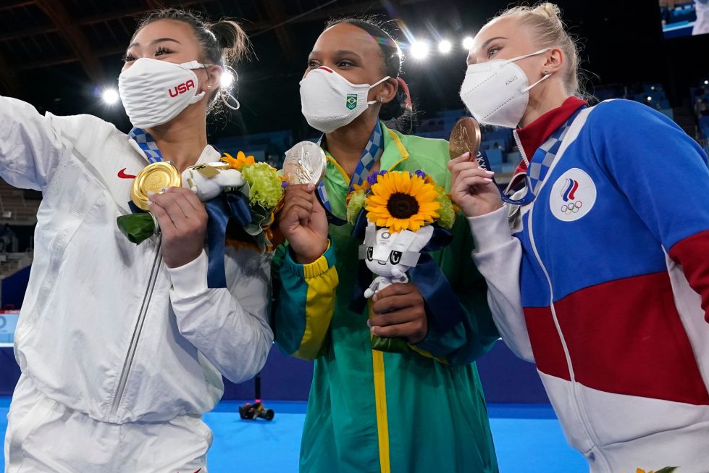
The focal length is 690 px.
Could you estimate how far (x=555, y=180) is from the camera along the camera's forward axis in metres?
1.67

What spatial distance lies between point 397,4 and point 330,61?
1929 cm

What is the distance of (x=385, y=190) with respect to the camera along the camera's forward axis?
175 centimetres

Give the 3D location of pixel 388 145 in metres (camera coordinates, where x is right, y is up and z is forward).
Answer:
(0.10, 0.29, 2.15)

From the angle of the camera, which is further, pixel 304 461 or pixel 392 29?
pixel 392 29

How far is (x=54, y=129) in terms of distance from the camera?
183 cm

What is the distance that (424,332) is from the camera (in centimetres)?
172

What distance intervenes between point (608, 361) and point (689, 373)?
0.15 m

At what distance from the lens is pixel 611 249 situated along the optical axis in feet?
5.06

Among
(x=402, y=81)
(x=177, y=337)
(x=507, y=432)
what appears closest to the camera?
(x=177, y=337)

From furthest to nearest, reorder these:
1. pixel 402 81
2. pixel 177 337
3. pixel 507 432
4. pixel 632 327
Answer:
pixel 507 432 → pixel 402 81 → pixel 177 337 → pixel 632 327

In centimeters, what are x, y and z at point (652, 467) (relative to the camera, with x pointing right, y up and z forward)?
(60, -46, 148)

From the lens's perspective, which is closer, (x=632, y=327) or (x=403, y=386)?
(x=632, y=327)

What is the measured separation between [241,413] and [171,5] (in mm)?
16266

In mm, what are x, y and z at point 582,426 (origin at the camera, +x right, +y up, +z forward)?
(500, -415, 1598)

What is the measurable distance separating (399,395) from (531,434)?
4.33m

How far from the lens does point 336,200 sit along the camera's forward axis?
6.91ft

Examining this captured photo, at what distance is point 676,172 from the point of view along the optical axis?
4.73 feet

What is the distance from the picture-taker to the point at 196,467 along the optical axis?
69.3 inches

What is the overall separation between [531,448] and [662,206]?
4.18 meters

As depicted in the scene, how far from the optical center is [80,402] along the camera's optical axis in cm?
165

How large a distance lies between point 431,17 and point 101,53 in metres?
10.9

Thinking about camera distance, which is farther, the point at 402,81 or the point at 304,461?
the point at 402,81
